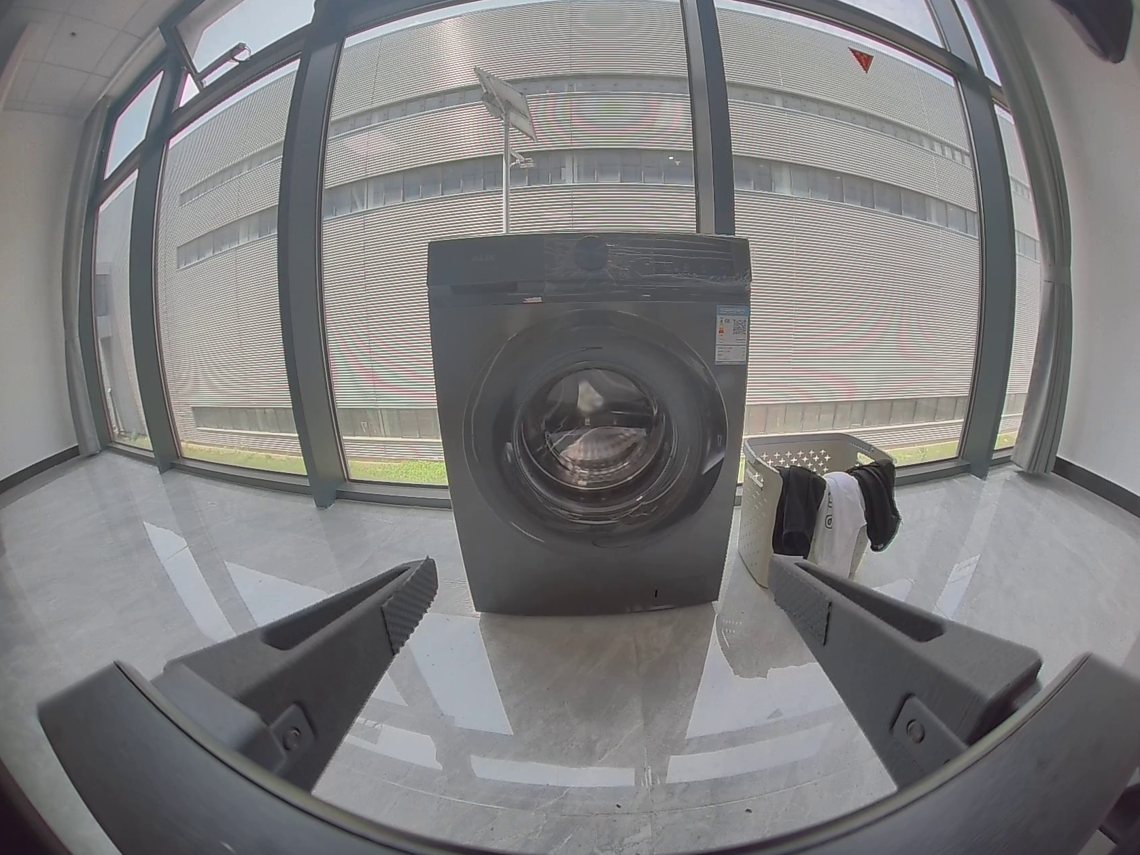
<question>Any idea how wide the grey washing machine near (589, 359) is? No need to be exact. Don't use digits.</question>
<answer>five hundred eighty-five millimetres</answer>
<question>The laundry basket near (820, 453) vs the grey washing machine near (589, 359), which is nearer the lens?</question>
<answer>the grey washing machine</answer>
<question>how far is it the laundry basket near (820, 453) to the white garment near (843, 518)
No need to be exact. Don't use digits.</question>
<answer>three hundred twenty-six millimetres</answer>
<question>Please report the distance between the lens and the white garment near (843, 518). No need to be exact. Don't use digits.</question>
<answer>six hundred seventy-seven millimetres</answer>
